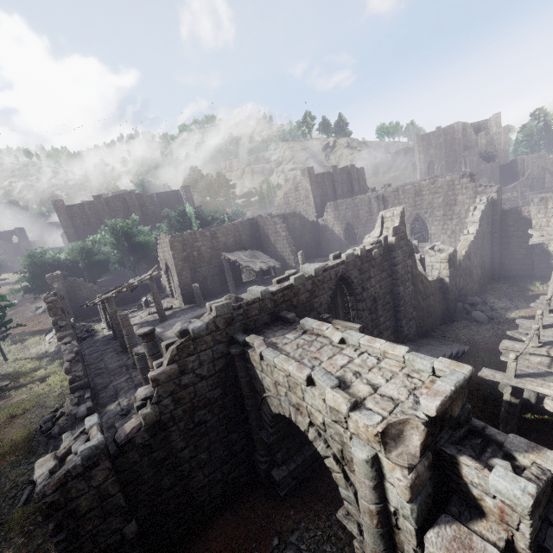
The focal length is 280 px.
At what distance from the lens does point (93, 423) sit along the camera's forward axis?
6.80 meters

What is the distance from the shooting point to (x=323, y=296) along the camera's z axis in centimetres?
1078

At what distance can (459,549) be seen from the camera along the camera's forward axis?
387 centimetres

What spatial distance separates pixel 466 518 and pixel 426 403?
181 centimetres

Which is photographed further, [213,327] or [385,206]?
[385,206]

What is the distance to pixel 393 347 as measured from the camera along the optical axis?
19.4ft

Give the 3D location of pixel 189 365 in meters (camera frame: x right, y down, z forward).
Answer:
(-2.40, 2.45, 7.64)

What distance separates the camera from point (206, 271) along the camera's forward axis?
93.7 ft

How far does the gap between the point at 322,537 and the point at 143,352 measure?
9.85 metres

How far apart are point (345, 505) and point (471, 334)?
45.2 feet

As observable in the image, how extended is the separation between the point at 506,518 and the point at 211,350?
6.69 m

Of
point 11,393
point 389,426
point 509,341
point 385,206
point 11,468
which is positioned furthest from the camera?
point 385,206

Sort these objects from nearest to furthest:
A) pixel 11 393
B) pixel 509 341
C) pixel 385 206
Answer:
pixel 509 341 → pixel 11 393 → pixel 385 206

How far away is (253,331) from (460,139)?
8954 cm

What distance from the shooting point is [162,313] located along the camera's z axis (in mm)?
23266

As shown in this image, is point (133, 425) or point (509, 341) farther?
point (509, 341)

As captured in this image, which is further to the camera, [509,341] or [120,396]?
[120,396]

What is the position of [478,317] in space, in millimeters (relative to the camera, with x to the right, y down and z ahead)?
(12302, 2503, 16859)

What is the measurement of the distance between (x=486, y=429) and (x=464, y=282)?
684 inches

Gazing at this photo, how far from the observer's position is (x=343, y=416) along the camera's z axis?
16.2 feet

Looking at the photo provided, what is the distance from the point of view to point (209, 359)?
7.99m

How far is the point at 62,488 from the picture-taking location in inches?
227

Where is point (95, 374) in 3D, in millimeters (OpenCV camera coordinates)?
(-10577, 5730, 16156)
